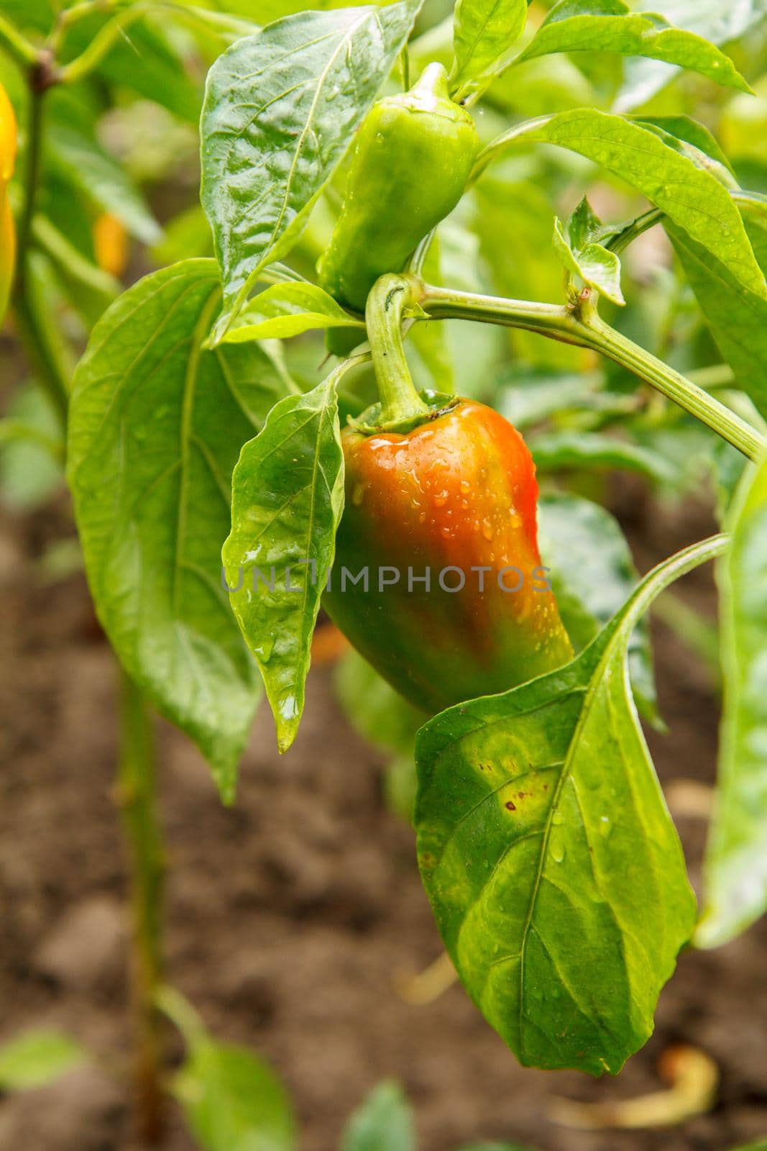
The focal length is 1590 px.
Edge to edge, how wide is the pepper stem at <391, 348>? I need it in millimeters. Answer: Probably around 8 mm.
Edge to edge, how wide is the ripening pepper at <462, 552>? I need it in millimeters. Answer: Probably around 55 mm.
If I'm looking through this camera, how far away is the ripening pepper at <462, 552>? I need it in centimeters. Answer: I'd estimate 41.2 cm.
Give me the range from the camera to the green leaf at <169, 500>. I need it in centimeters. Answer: 48.6 cm.
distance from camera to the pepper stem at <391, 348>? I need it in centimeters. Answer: Estimated at 41.1 cm.
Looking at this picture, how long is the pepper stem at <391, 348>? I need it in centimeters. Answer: My estimate is 3.8 cm.
